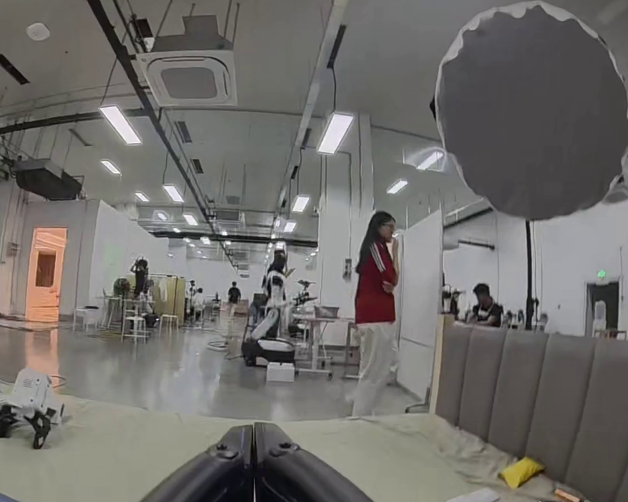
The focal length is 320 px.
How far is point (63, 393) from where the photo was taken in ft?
6.115

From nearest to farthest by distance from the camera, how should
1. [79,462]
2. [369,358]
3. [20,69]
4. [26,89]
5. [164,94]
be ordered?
[79,462] < [369,358] < [164,94] < [20,69] < [26,89]

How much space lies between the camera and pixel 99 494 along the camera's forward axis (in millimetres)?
379

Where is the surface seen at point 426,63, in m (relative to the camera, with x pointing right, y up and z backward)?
(1.995, 3.157, -4.656)

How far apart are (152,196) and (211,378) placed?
599.2 centimetres

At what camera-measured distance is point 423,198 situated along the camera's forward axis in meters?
8.403

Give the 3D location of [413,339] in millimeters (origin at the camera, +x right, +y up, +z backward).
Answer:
(1046, -878, -3110)

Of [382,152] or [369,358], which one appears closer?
[369,358]

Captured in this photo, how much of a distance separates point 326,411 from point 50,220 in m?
7.267

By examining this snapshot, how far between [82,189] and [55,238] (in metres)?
1.370

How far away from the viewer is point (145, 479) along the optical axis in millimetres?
481

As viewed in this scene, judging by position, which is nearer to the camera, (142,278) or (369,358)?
(369,358)

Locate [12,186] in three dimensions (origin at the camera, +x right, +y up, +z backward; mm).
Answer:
(-6752, 1774, -4953)

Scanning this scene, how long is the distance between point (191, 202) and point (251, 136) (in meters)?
2.355

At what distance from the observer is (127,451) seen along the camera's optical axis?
1.890 feet

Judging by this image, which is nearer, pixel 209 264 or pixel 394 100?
pixel 394 100

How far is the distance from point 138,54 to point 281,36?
8.500 ft

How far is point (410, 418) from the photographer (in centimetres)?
104.2

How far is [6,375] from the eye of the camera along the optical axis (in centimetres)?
182.9

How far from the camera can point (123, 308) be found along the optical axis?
5241mm

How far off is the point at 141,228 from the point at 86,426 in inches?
289.50

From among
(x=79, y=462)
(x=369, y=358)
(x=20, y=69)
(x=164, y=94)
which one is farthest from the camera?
(x=20, y=69)

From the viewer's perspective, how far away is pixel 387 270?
7.663 ft
